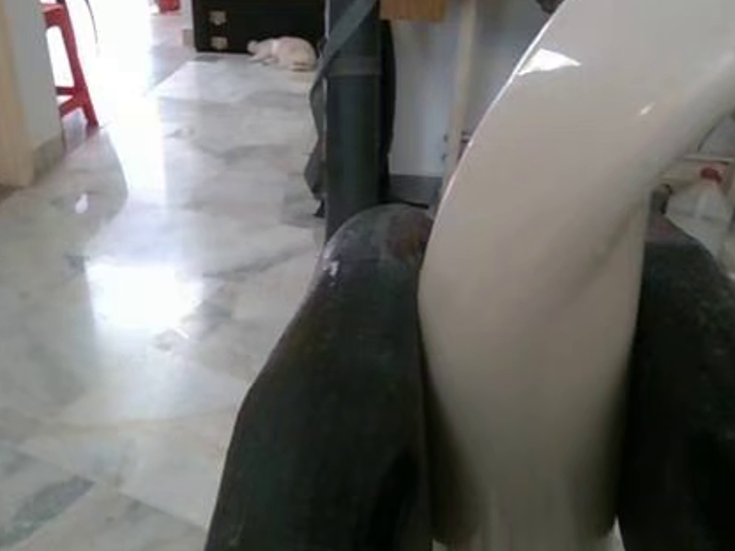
depth to pixel [656, 308] (millimeters)	64
estimated 3D distance, pixel [656, 308] to pixel [430, 299] (millimeters)	21
pixel [156, 359] depth estimate (millimeters)	1363
which farther pixel [546, 535] or pixel [165, 513]	pixel [165, 513]
pixel [430, 299] camera range (millimeters)	64
